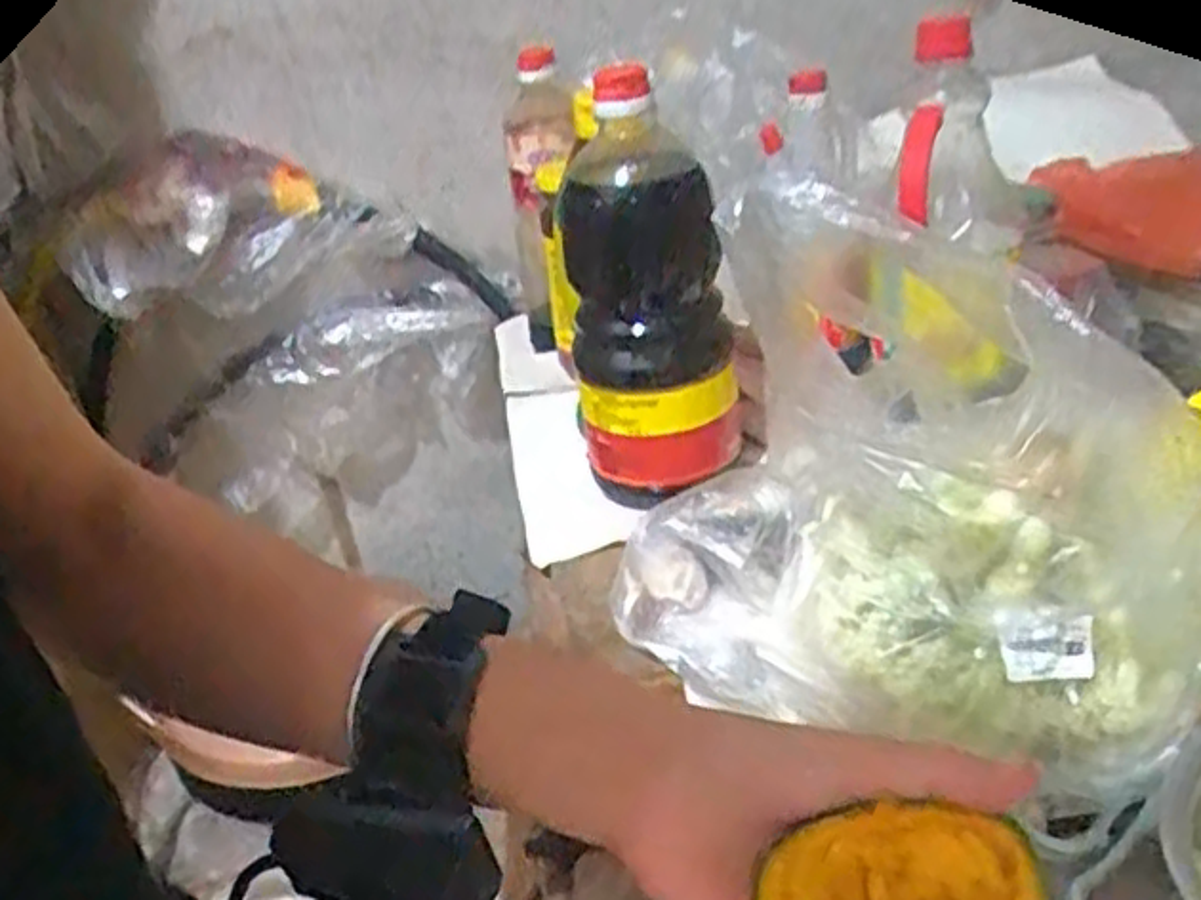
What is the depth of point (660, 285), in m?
0.60
